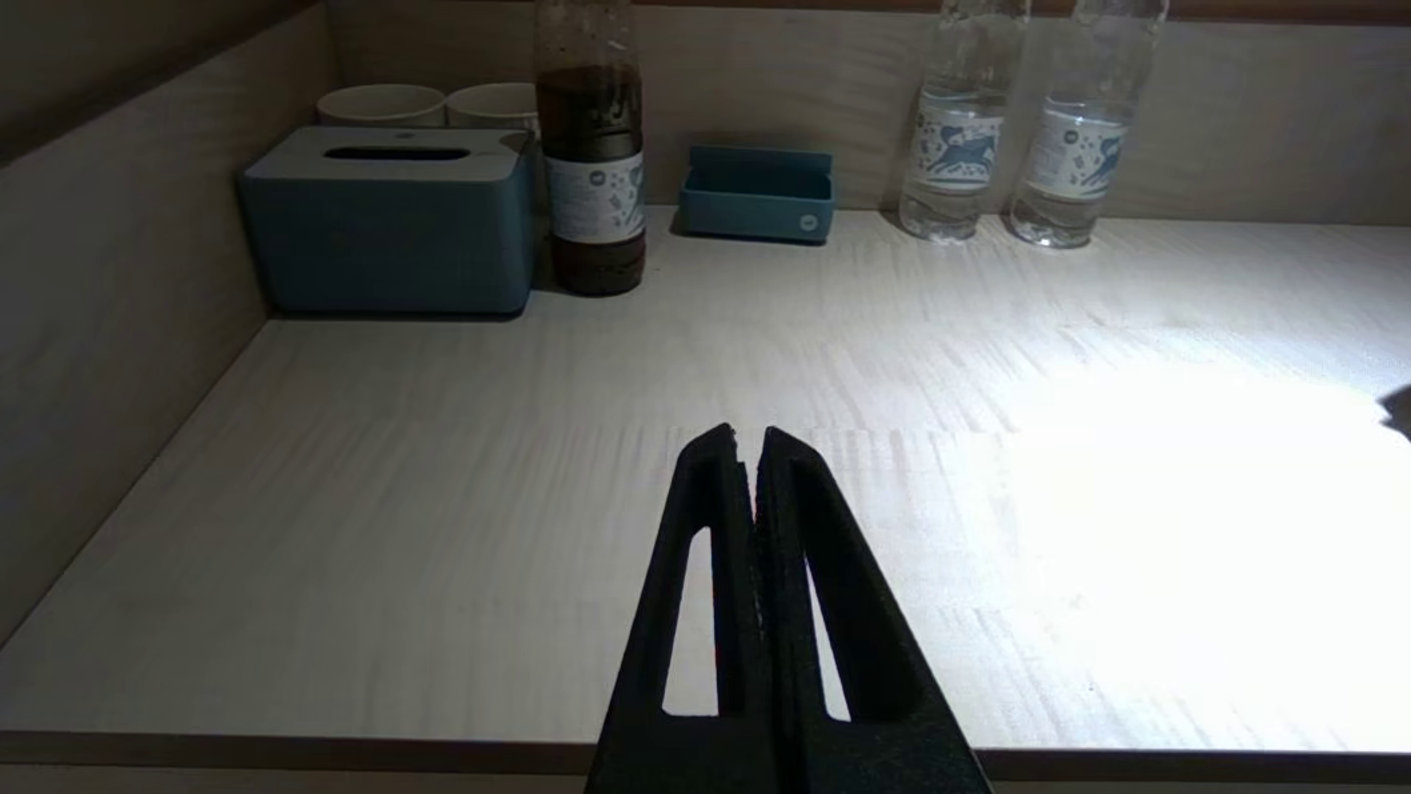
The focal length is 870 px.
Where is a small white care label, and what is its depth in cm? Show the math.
Pixel: (593, 188)
Edges: (550, 202), (641, 196)
Apparent size = √((641 − 550)² + (202 − 196)²) = 91 px
Physical size ≈ 5.8 cm
Depth = focal length × physical size ÷ apparent size = 870 × 5.8 ÷ 91 = 55.5 cm
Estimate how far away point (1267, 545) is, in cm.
40.1
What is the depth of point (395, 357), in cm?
52.1
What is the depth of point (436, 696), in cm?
32.4
